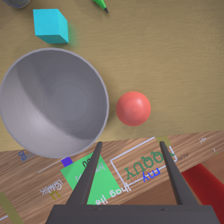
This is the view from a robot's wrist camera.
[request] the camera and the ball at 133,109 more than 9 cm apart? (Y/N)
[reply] Y
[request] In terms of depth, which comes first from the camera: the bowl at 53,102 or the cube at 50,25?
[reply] the cube
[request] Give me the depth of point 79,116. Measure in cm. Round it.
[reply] 28 cm
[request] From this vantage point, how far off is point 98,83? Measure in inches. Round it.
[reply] 10 in
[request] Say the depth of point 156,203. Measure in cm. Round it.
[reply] 119 cm
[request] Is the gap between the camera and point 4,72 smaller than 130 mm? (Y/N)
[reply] N
